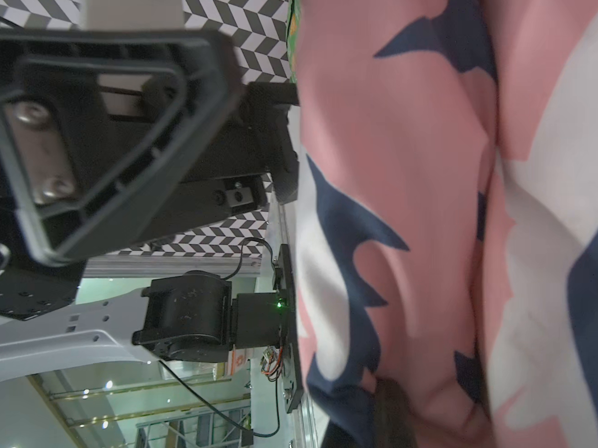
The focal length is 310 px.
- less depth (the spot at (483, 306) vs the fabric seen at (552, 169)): the fabric seen at (552, 169)
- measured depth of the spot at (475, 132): 7.8 cm
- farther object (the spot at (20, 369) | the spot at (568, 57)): the spot at (20, 369)
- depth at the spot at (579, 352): 6.6 cm
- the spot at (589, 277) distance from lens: 6.2 cm
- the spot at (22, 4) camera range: 42.6 cm
